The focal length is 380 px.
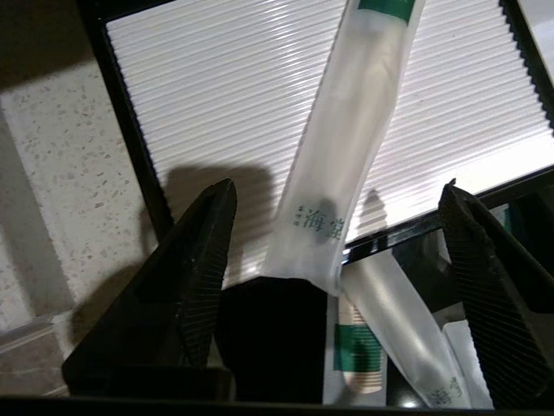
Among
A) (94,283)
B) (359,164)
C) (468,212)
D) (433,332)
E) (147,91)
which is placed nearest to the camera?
(468,212)

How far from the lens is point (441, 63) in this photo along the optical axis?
7.36 inches

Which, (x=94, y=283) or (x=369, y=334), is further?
(x=94, y=283)

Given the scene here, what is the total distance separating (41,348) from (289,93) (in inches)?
19.82

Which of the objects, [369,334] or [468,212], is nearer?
[468,212]

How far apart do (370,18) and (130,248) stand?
196mm

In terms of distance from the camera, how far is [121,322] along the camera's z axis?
7.3cm

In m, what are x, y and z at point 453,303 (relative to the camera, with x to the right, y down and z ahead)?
(0.112, 0.060, 0.227)

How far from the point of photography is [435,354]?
0.695ft

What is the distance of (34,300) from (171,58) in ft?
0.49

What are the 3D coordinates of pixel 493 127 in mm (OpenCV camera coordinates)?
(112, -42, 184)

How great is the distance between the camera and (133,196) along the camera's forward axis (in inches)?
9.97

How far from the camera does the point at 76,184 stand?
25.5 cm

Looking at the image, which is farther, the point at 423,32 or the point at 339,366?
the point at 339,366

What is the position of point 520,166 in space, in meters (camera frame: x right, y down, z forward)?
(0.125, -0.022, 0.182)

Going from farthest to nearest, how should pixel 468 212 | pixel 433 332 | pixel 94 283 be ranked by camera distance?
pixel 94 283 > pixel 433 332 > pixel 468 212

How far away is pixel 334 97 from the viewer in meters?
0.18

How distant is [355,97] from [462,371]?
17.2 cm

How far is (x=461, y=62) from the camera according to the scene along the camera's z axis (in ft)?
0.61

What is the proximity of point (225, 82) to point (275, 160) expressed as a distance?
0.05 meters

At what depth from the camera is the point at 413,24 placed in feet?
0.59

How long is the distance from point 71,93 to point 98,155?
1.80 inches

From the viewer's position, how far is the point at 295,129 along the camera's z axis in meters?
0.19
